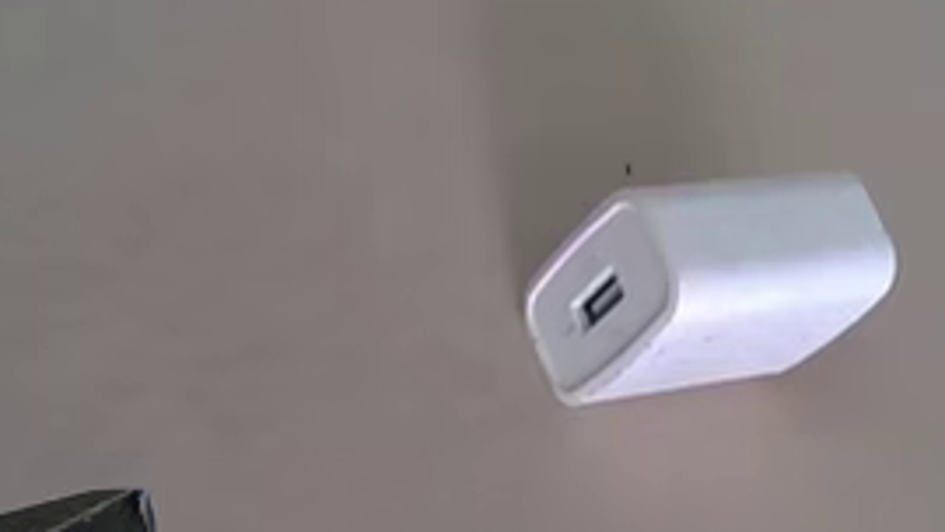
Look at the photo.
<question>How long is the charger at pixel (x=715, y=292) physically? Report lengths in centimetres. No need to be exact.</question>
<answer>About 6 cm</answer>
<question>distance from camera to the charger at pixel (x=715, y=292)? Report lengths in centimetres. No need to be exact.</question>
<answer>About 21 cm</answer>
